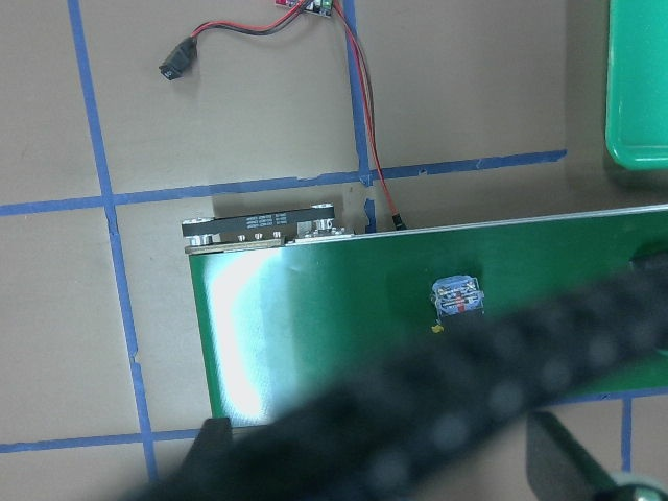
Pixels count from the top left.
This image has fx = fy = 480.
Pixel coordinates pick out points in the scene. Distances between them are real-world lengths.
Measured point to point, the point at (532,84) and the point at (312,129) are 20.1 centimetres apart.
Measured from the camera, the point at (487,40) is 42.6 centimetres away.
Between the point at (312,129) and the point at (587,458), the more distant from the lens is the point at (312,129).
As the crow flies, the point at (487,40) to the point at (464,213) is 15.3 centimetres.
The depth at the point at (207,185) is 44.6 centimetres.
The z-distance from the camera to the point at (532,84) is 43.2 centimetres.
